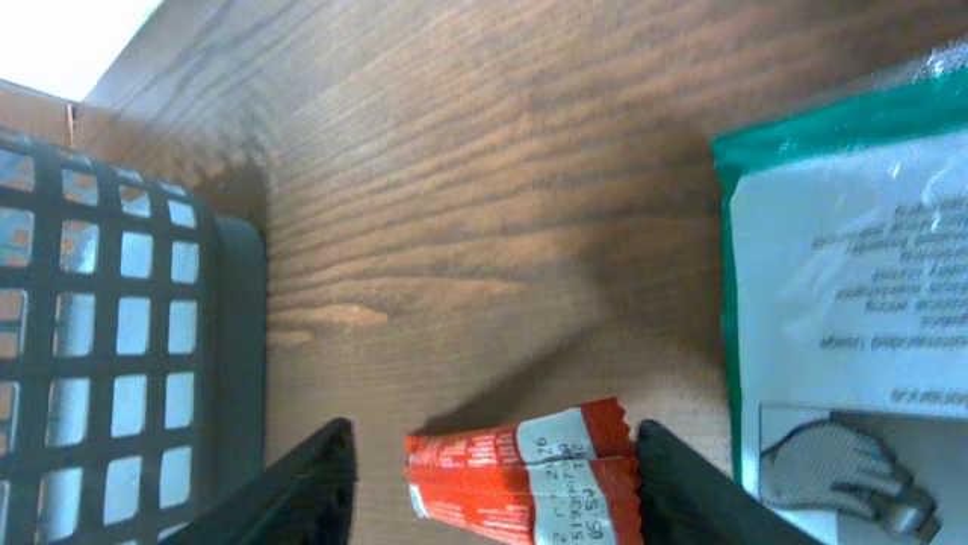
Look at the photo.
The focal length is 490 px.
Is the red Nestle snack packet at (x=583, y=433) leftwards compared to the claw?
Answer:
no
